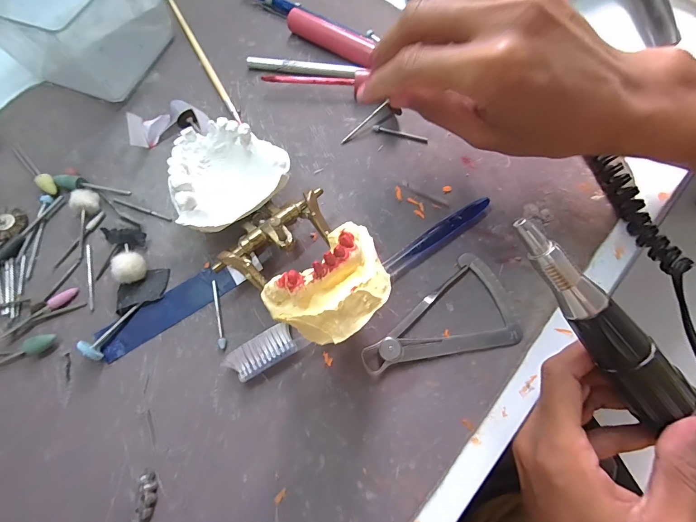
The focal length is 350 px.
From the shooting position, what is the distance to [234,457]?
188 millimetres

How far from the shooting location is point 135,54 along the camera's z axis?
0.911ft

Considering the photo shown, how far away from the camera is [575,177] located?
251 mm

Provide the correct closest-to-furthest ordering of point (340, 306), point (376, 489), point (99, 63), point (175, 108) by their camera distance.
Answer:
1. point (340, 306)
2. point (376, 489)
3. point (175, 108)
4. point (99, 63)

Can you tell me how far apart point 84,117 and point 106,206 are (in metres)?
0.079

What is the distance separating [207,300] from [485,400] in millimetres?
176

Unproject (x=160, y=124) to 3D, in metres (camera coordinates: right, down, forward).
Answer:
(-0.135, -0.098, 0.251)

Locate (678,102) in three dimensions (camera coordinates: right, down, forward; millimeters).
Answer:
(167, -80, 177)

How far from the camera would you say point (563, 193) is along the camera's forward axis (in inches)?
9.63

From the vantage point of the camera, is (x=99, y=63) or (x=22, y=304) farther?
(x=99, y=63)

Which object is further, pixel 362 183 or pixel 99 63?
pixel 99 63

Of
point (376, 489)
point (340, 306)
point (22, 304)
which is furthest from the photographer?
point (22, 304)

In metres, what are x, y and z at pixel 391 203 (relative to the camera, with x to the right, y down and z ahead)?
(0.030, -0.040, 0.241)

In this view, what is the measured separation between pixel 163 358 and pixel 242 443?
0.068 meters

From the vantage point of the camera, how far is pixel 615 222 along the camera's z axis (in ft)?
0.786

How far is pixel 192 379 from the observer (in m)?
0.201

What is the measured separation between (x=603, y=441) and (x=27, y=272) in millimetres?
365

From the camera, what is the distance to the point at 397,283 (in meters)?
0.224

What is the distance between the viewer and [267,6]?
0.298 m

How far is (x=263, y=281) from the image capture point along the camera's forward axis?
19.7 cm

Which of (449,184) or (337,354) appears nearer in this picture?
(337,354)

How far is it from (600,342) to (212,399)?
20.1cm

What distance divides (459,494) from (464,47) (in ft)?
0.748
